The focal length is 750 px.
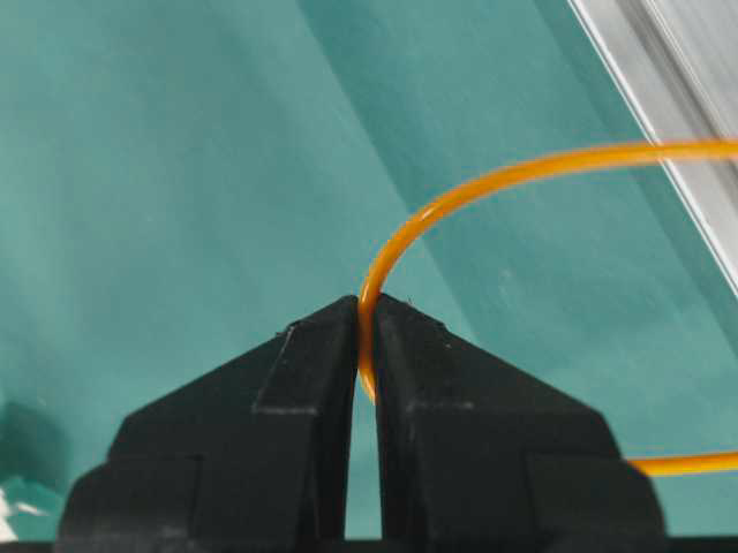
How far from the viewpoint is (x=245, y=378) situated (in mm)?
95

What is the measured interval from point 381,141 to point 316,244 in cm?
4.9

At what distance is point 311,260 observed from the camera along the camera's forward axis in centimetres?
30.3

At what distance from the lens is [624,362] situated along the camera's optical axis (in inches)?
10.59

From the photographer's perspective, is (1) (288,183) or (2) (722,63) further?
(1) (288,183)

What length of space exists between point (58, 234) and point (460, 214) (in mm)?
186

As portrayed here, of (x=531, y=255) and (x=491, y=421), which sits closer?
(x=491, y=421)

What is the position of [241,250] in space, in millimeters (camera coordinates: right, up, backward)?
(-51, 16, -312)

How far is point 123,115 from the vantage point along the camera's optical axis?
1.047 feet

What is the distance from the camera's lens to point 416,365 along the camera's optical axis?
0.332 feet

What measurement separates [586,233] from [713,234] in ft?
0.157

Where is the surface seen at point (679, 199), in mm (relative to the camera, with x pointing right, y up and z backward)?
(107, 30, -254)

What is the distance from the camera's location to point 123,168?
12.77 inches

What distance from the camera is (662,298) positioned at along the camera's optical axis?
26.1 cm

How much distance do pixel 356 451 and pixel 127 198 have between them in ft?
0.482

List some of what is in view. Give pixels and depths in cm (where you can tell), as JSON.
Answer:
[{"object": "rubber band", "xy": [483, 181]}, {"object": "rail", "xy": [680, 81], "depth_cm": 22.2}]

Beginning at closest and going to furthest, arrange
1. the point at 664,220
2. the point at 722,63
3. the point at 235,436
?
the point at 235,436 → the point at 722,63 → the point at 664,220

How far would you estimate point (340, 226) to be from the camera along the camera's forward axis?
0.970 feet
